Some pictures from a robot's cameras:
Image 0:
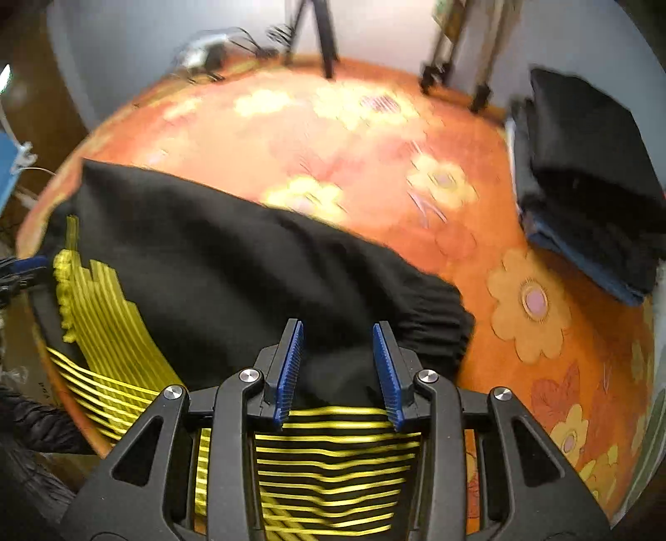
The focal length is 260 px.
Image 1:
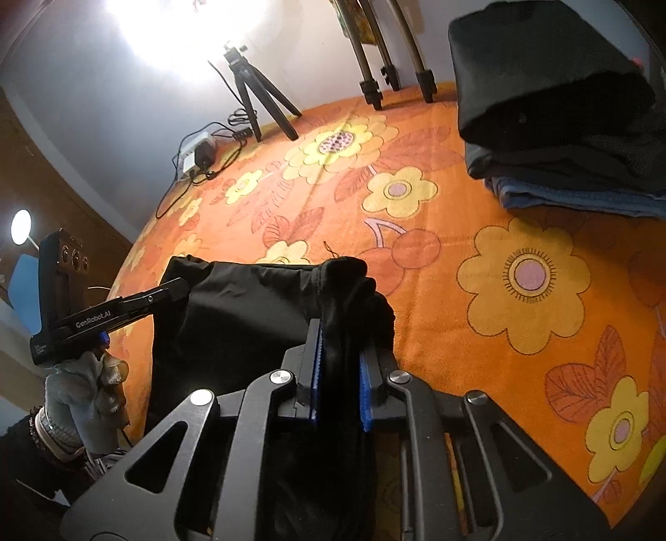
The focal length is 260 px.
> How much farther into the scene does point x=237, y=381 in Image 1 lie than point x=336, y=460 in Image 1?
That's about 5.9 cm.
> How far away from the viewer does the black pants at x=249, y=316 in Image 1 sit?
I'd estimate 14.4 cm.
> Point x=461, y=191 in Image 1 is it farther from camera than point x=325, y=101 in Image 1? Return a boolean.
False
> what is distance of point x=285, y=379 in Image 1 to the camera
Estimated at 7.4 cm.
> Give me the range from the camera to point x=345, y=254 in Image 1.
21.2 cm.
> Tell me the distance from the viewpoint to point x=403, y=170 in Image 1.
That's 24.3 cm.
